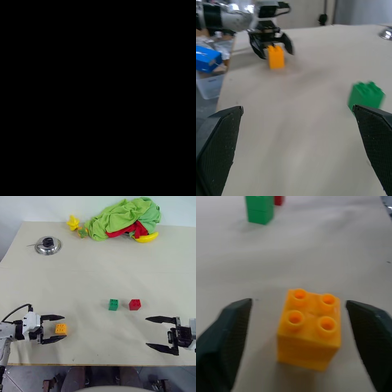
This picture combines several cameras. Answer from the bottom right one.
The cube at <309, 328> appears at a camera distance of 0.087 metres.
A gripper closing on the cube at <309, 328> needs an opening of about 0.033 metres.
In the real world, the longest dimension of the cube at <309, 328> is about 0.048 metres.
